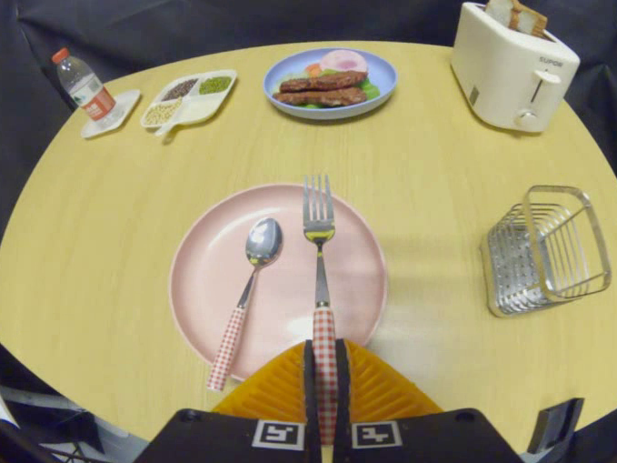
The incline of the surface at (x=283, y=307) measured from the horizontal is 2°.
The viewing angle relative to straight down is 25°.
